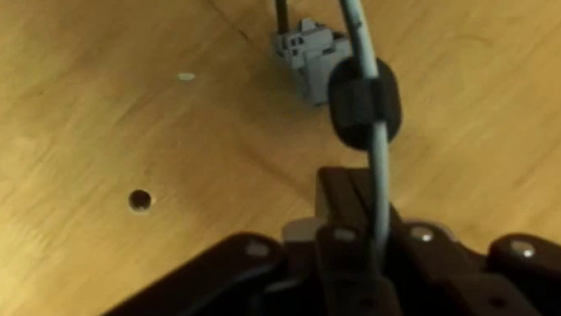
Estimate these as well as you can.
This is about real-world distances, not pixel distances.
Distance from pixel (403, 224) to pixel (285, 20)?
13.1 cm.

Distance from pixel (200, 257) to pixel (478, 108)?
18.0 cm.

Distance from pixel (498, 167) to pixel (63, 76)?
18.7 cm.

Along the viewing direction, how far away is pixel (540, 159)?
26.8 cm.

